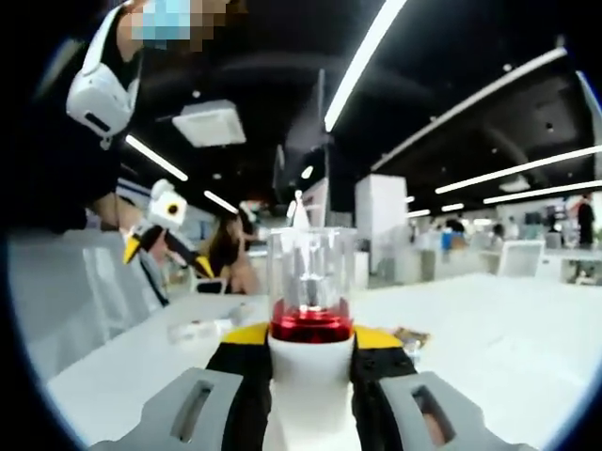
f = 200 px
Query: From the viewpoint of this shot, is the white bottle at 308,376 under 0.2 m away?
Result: yes
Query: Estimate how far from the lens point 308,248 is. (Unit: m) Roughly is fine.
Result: about 0.08 m
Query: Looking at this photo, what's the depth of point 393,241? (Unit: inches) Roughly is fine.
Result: about 152 in
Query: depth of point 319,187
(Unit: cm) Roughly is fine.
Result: about 75 cm
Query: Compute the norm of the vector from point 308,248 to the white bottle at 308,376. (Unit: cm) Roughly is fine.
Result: about 6 cm
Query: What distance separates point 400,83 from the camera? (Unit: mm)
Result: about 1864 mm
